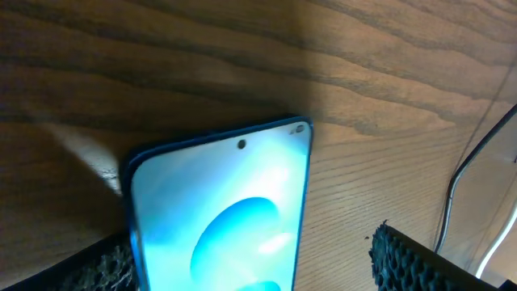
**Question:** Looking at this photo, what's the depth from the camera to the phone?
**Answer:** ~92 millimeters

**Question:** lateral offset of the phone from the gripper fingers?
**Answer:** left by 15 millimeters

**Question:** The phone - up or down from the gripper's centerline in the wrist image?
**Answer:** up

